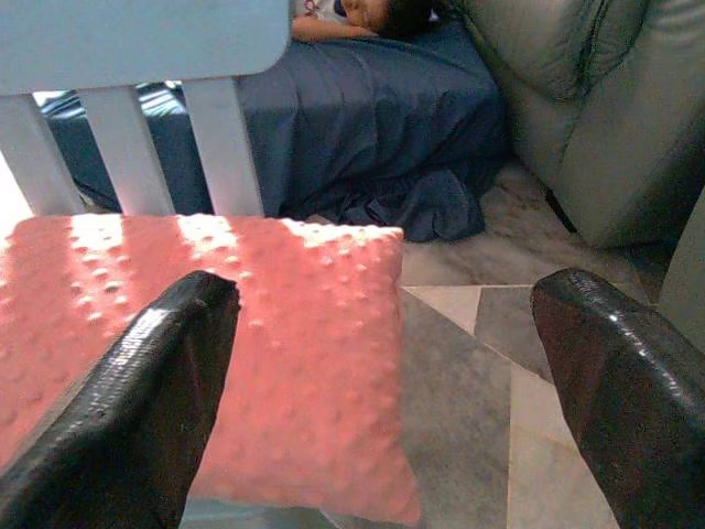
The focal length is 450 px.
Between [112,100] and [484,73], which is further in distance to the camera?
[484,73]

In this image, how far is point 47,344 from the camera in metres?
0.30

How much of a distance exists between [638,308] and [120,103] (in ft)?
1.39

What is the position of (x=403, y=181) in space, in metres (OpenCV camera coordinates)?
(0.097, -0.164, 0.902)

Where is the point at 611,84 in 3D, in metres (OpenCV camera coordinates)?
(0.367, -0.257, 0.642)

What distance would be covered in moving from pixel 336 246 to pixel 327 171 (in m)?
0.52

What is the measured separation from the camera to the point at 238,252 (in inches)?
13.73

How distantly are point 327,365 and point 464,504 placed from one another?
15.71 inches

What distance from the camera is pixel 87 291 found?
325mm

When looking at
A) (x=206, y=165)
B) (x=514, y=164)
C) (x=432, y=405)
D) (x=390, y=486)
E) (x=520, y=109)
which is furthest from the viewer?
(x=514, y=164)

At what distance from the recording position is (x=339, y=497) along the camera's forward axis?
0.27 meters

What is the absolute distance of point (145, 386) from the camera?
0.06 m

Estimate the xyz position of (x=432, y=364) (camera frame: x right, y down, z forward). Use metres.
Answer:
(0.121, 0.159, 0.710)

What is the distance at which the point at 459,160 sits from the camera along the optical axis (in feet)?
2.94

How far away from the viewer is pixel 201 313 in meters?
0.08

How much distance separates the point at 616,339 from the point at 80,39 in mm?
423

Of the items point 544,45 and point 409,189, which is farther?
point 409,189

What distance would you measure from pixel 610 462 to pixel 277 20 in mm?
366

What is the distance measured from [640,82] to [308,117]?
0.51m

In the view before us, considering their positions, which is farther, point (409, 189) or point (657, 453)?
point (409, 189)

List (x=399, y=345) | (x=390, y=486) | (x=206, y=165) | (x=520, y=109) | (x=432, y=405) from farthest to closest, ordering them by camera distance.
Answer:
1. (x=520, y=109)
2. (x=432, y=405)
3. (x=206, y=165)
4. (x=399, y=345)
5. (x=390, y=486)

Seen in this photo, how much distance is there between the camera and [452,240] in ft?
2.84

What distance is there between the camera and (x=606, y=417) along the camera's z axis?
0.245ft
